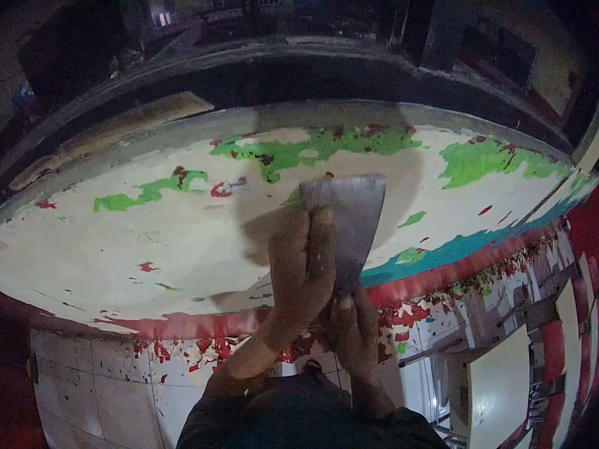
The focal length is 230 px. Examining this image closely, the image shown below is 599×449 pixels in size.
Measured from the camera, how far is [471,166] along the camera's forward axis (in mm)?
202

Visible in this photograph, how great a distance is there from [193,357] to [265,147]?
140.2 cm

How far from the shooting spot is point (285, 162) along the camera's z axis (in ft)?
0.516

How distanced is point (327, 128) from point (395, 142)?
2.28 inches

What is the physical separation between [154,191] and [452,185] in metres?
0.300

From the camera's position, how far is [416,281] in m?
1.406

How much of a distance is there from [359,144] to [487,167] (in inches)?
7.76

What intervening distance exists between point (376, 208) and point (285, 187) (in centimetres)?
8.0

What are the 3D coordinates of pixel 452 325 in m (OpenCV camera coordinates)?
(1.131, 0.700, 1.282)

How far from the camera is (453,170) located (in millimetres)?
201

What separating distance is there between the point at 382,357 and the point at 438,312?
0.529 meters

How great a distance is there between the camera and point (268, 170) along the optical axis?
0.160m

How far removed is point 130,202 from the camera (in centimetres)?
14.6

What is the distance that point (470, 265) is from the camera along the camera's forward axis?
1.452 m

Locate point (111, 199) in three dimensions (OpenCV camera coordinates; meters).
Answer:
(-0.145, -0.021, 0.136)

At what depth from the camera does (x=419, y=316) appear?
4.306 ft

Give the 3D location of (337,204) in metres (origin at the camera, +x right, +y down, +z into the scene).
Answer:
(0.031, -0.016, 0.187)

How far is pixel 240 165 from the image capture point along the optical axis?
149 mm
